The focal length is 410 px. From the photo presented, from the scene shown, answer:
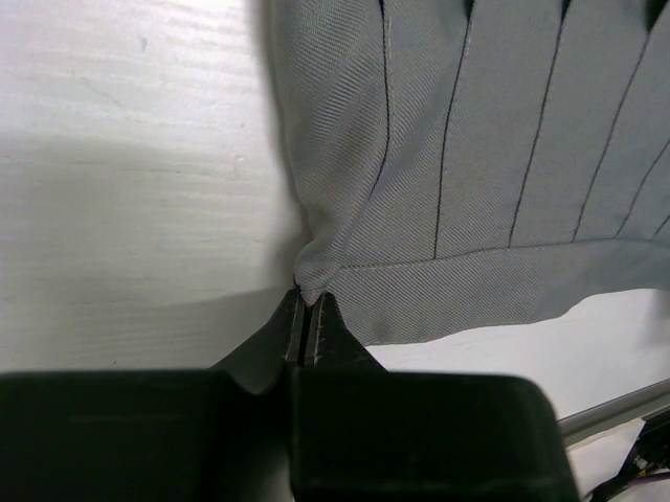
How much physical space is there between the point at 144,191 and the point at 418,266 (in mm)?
111

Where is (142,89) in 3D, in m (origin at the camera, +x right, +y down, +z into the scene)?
(-0.050, -0.044, 0.111)

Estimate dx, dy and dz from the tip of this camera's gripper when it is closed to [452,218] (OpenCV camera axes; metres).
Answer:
(0.059, -0.032, 0.027)

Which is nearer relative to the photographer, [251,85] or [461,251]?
[251,85]

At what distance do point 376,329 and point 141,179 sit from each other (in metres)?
0.114

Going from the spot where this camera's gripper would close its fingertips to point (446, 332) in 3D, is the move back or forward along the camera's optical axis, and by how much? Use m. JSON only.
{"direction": "forward", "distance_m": 0.059}

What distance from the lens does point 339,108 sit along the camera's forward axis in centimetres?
13.2

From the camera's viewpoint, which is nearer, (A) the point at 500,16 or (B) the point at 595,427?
(A) the point at 500,16

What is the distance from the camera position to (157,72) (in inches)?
4.36

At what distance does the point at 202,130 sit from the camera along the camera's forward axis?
0.398ft

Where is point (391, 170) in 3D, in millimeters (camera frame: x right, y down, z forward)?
(23, -30, 151)

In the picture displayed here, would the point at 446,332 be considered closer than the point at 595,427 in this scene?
Yes

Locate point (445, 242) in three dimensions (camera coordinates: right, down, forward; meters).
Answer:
(0.051, -0.005, 0.179)

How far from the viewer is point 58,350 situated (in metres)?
0.125

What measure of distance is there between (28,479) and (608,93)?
236 mm

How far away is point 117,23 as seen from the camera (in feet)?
0.337

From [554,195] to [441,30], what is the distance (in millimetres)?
106

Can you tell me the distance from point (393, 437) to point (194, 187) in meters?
0.111

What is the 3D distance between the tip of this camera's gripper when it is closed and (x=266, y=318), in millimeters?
21

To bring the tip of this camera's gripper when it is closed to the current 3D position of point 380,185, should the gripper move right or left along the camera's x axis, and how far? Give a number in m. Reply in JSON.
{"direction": "right", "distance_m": 0.025}

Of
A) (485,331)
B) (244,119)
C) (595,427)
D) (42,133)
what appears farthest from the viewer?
(595,427)

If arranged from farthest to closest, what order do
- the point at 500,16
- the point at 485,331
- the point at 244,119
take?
the point at 485,331 → the point at 500,16 → the point at 244,119

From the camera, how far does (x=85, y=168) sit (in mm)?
111

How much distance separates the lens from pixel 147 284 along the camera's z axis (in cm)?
13.1

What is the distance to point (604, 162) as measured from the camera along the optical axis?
0.206 m

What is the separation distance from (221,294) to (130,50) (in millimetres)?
78

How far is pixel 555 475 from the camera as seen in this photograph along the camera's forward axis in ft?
0.098
